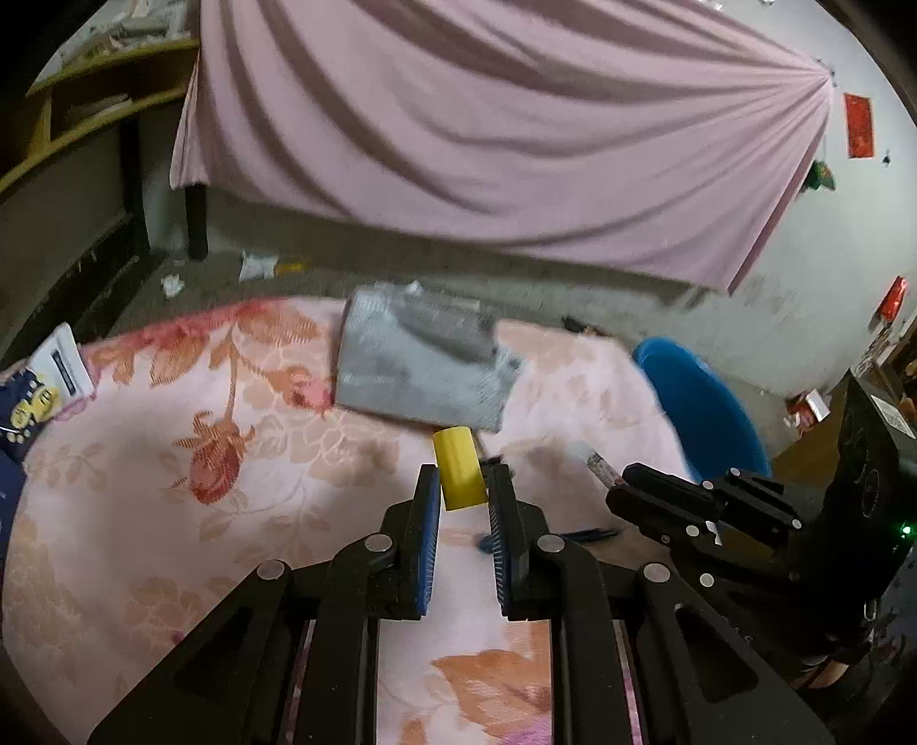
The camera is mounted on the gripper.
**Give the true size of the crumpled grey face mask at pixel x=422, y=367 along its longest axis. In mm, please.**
~91 millimeters

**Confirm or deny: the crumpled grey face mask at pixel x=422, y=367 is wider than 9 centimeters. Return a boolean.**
false

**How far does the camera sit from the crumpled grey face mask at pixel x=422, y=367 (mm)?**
~166 millimeters

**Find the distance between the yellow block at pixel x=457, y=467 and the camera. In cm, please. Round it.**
~12 centimeters

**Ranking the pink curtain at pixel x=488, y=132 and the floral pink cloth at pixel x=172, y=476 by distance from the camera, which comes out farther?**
the pink curtain

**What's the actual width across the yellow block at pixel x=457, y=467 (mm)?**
~14 millimeters

